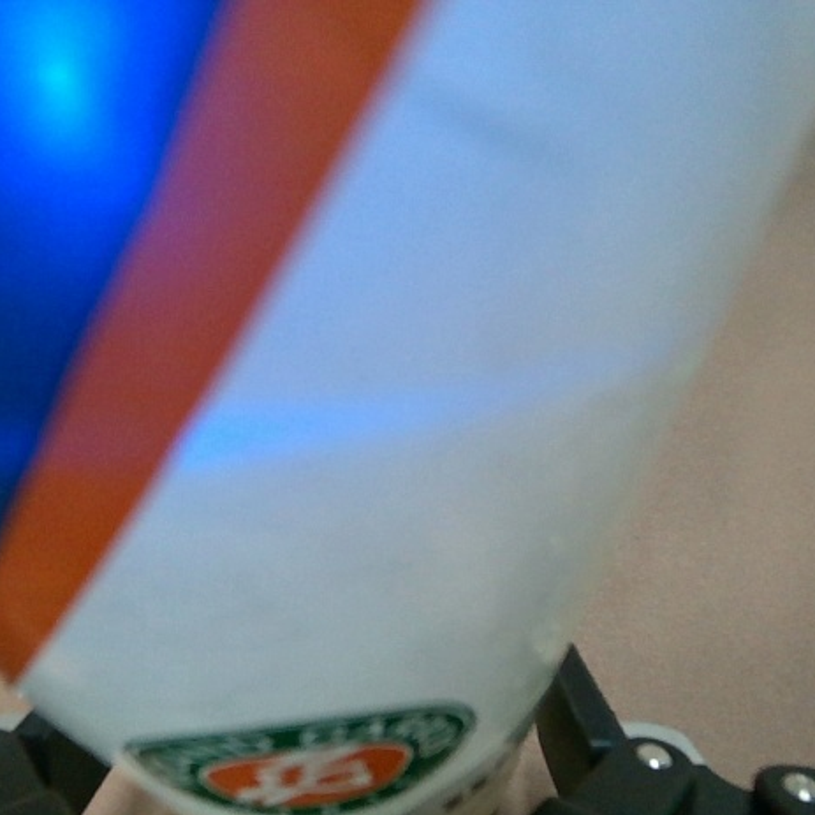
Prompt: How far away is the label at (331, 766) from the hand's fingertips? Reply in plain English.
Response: Something like 8.4 cm.

